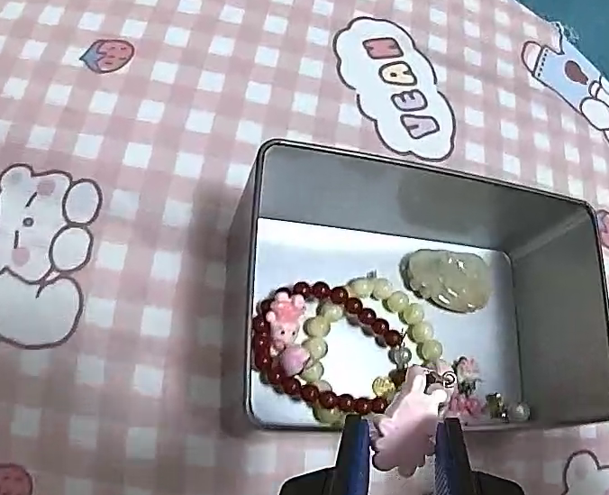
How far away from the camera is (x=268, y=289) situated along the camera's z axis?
234 millimetres

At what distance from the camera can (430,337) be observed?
0.24 meters

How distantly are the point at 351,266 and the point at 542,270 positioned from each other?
0.09 m

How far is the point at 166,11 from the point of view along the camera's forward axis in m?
0.27

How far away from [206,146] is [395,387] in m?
0.14

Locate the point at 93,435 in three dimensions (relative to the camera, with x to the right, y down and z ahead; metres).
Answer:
(-0.085, 0.070, 0.196)

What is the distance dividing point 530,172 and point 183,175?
7.52 inches

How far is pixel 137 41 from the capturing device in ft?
0.85

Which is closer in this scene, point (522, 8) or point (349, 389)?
point (349, 389)

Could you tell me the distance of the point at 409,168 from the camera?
19.5 centimetres

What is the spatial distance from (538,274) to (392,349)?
0.08 metres

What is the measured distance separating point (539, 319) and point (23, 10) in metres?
0.31

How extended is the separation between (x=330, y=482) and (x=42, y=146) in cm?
20.7

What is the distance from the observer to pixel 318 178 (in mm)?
206

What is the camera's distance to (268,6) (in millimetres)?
289

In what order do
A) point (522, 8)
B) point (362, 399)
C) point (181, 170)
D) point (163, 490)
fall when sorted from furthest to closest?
point (522, 8)
point (181, 170)
point (362, 399)
point (163, 490)

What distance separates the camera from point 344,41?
0.29 meters

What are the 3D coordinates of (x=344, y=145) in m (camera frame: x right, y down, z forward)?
(0.019, -0.050, 0.270)

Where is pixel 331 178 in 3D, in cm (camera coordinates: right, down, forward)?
(1.0, -2.6, 20.5)

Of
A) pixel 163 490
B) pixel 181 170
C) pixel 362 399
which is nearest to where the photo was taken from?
pixel 163 490

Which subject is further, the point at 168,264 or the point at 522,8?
the point at 522,8

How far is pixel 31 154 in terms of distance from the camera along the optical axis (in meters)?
0.23

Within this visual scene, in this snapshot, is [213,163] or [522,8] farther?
[522,8]
